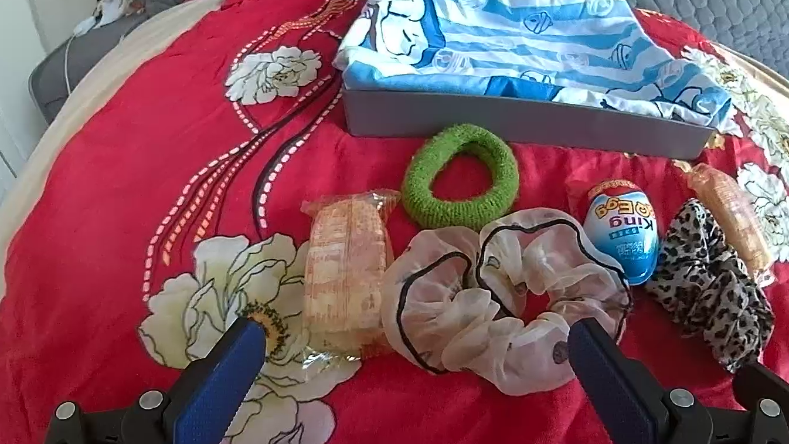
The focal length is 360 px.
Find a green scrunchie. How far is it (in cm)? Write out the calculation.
Pixel: (429, 212)
Edge pixels: (406, 173), (518, 180)
Size in pixels = sqrt((518 - 406)**2 + (180 - 173)**2) = 112 px
Actual size ~ 6.7 cm
Distance = focal length * actual size / size in pixels = 360 * 6.7 / 112 = 21.5 cm
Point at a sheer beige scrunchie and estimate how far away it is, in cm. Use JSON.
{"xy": [455, 291], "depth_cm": 14.8}
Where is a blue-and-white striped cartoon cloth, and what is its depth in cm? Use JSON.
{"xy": [446, 21], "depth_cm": 36.7}
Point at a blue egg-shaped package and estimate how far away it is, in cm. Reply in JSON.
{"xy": [622, 227], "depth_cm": 16.5}
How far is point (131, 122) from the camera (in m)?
0.237
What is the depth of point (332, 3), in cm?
39.5
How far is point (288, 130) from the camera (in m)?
0.247
